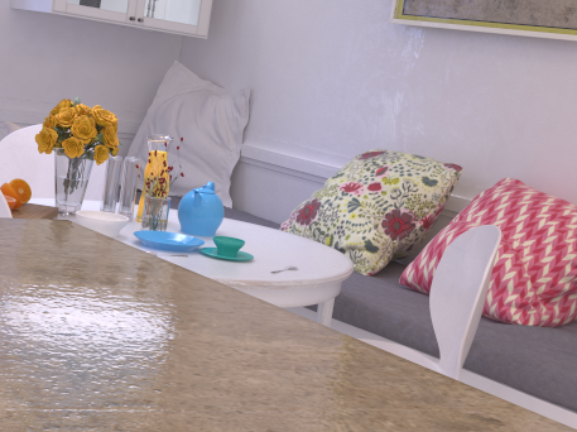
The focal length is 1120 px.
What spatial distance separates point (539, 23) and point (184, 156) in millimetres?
1983

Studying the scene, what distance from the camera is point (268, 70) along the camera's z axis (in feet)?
16.8

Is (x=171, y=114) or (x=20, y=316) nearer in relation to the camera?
(x=20, y=316)

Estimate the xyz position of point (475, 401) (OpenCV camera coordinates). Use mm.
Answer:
(196, 194, 1175)

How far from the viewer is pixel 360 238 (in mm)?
3934

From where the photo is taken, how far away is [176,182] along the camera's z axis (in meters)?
5.22

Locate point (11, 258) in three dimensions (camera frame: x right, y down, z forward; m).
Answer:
(-0.38, 0.06, 1.55)

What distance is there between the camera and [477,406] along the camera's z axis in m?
1.16

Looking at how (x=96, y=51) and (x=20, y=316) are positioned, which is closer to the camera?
(x=20, y=316)

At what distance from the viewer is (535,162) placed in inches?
156

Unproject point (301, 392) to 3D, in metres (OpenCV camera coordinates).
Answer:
(0.01, 0.17, 1.11)

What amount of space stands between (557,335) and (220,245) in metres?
1.07

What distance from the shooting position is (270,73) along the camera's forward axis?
5.12 meters

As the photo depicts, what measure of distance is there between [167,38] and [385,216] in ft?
6.83

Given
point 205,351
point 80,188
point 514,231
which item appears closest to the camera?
point 205,351

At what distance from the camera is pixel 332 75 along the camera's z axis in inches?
189

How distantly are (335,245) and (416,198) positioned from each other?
1.10 ft

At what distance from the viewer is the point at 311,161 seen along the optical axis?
15.9 ft

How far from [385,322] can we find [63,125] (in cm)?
112

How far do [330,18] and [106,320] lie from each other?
145 inches

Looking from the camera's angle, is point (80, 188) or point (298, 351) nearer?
point (298, 351)

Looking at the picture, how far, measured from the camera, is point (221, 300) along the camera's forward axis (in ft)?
4.86

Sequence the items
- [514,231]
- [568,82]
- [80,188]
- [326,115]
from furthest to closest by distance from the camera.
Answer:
[326,115] > [568,82] > [514,231] > [80,188]
